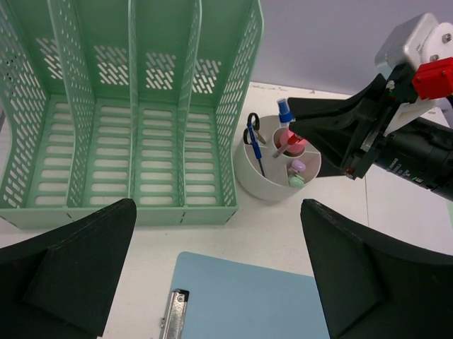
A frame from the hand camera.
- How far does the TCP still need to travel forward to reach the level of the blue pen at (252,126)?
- approximately 263 mm
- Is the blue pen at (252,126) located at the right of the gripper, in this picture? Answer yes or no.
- yes
